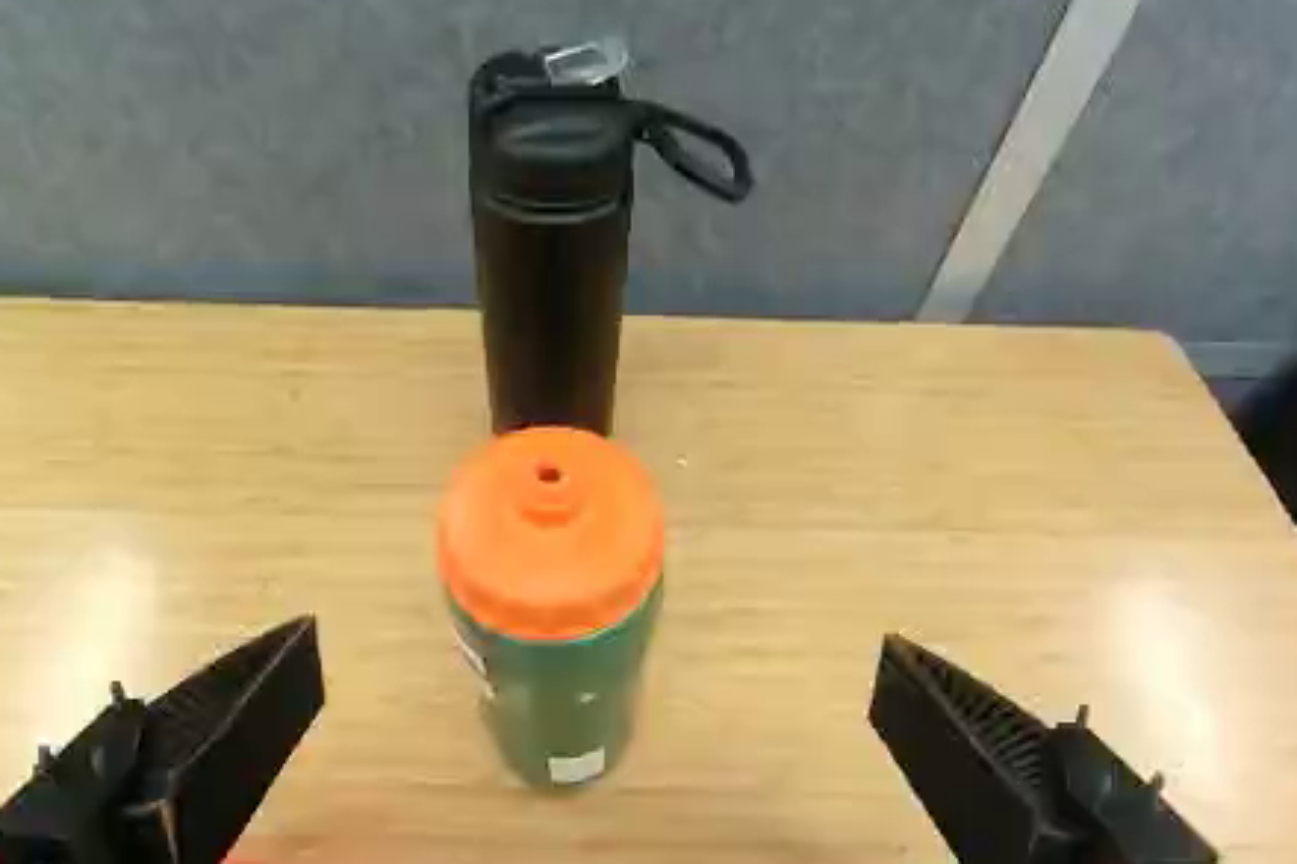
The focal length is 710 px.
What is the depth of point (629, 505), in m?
0.206
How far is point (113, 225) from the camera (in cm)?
52.7
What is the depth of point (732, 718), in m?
0.373
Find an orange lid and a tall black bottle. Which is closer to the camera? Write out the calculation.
Orange lid: at (552, 508), depth ≈ 19.4 cm
Tall black bottle: at (558, 131), depth ≈ 26.4 cm
Compare the depths: 19.4 < 26.4
Closer to the camera: orange lid
